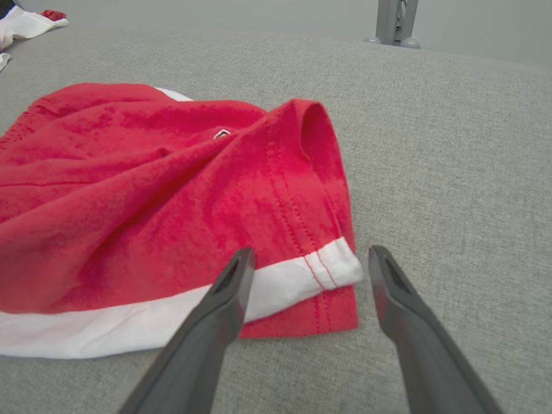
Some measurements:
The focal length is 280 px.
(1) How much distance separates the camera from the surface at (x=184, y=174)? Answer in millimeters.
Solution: 122mm
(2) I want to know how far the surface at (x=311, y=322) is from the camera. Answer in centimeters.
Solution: 11.4cm
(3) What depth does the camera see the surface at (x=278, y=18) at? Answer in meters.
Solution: 0.569m
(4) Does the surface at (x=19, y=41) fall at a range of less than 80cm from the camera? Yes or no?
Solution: yes
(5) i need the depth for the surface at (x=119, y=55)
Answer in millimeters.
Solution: 326mm
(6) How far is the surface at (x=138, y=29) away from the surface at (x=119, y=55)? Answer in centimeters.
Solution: 8.9cm
